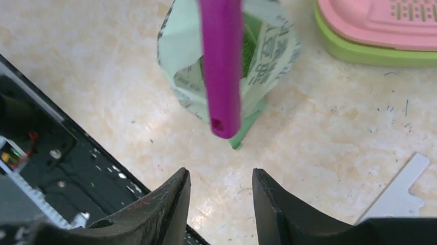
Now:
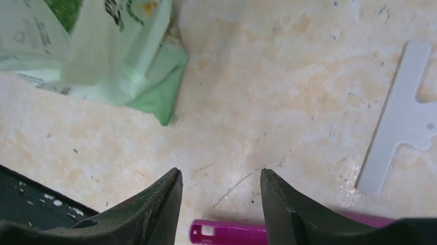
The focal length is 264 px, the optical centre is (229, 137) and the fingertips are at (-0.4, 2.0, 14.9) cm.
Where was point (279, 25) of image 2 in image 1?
[336, 109]
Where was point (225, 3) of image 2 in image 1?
[303, 79]
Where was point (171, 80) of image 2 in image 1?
[251, 118]
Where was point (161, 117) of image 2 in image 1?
[233, 142]
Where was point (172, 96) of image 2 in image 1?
[246, 129]
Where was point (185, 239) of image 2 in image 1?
[217, 236]
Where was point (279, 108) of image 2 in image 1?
[318, 165]
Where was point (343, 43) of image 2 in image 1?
[375, 137]
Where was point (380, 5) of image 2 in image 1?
[406, 122]
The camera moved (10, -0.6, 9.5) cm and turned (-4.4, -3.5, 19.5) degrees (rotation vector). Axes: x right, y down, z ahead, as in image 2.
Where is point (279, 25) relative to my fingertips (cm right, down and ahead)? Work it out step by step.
Same point in image 1: (336, 109)
Lens distortion: small
With the camera's turn undone = (336, 109) rotated by (4.4, 3.5, -19.5) degrees = (337, 49)
Disparity in x = 337 − 279 = 58 px
Pixels from centre = 337 − 229 = 108 px
Depth = (focal length × move right − pixels from centre × move ahead) / disparity = (264 × 10 − 108 × 9.5) / 58 = (2640 − 1026) / 58 = 1614 / 58 = 27.8 cm
Right of the camera = (x − centre x) × depth / focal length = (279 − 229) × 27.8 / 264 = 5.3 cm
Down from the camera = (y − centre y) × depth / focal length = (25 − 137) × 27.8 / 264 = -11.8 cm
Offset = (right, down, depth) − fingertips = (5.3, -11.8, 27.8) − (-0.4, 2.0, 14.9) = (5.7, -13.8, 12.9) cm
Between the fingers? no
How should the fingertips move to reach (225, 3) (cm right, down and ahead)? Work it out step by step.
Same point in image 1: (303, 79)
Lens distortion: small
With the camera's turn undone = (303, 79) rotated by (4.4, 3.5, -19.5) degrees = (294, 31)
Disparity in x = 294 − 225 = 69 px
Pixels from centre = 294 − 229 = 65 px
Depth = (focal length × move right − pixels from centre × move ahead) / disparity = (264 × 10 − 65 × 9.5) / 69 = (2640 − 617.5) / 69 = 2022.5 / 69 = 29.3 cm
Right of the camera = (x − centre x) × depth / focal length = (225 − 229) × 29.3 / 264 = -0.4 cm
Down from the camera = (y − centre y) × depth / focal length = (3 − 137) × 29.3 / 264 = -14.9 cm
Offset = (right, down, depth) − fingertips = (-0.4, -14.9, 29.3) − (-0.4, 2.0, 14.9) = (0.0, -16.9, 14.4) cm
Between the fingers? no
